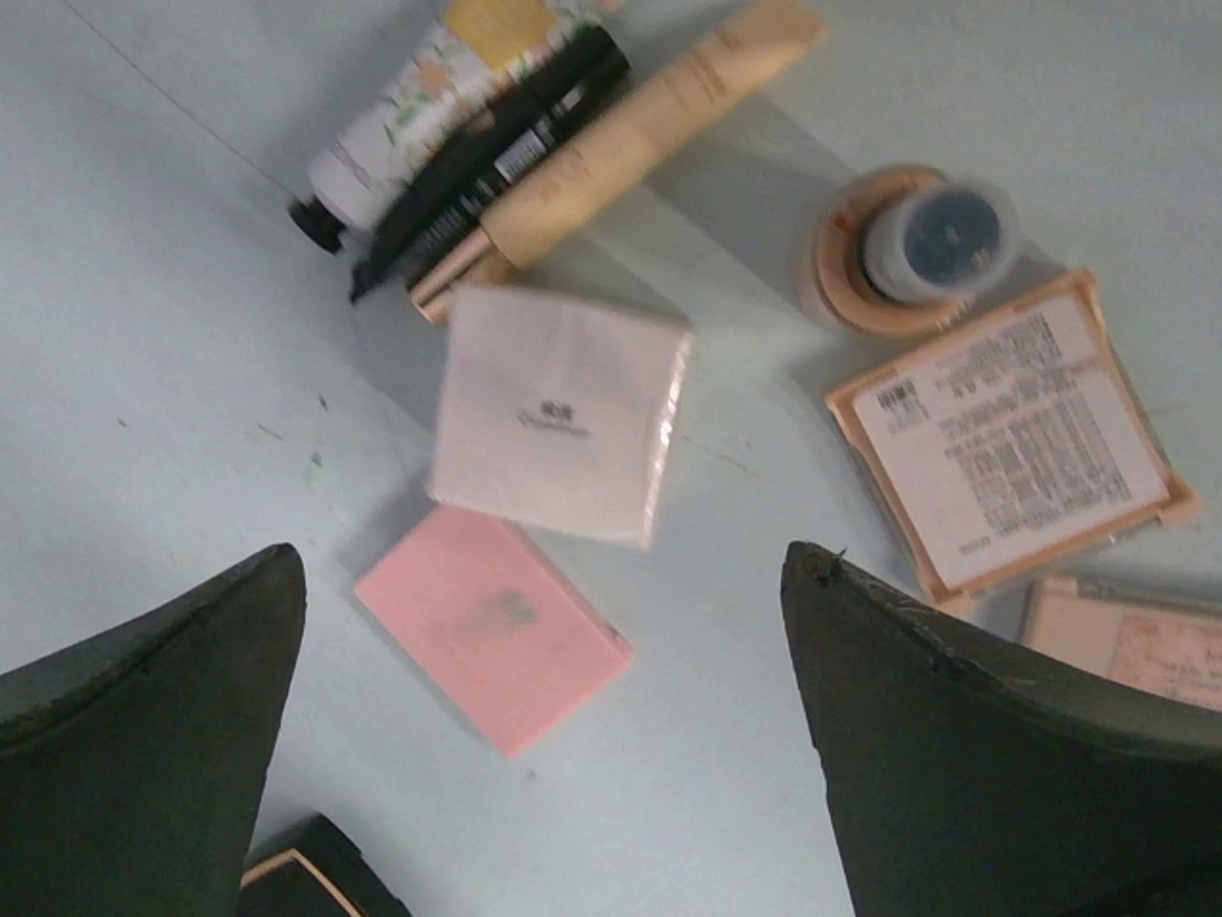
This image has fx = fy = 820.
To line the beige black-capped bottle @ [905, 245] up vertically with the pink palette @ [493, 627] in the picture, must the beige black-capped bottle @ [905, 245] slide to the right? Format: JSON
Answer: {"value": "no"}
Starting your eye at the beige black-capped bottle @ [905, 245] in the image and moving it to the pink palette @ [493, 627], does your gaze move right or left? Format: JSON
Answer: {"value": "left"}
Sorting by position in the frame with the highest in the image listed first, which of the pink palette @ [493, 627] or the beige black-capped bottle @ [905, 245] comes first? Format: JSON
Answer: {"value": "the beige black-capped bottle"}
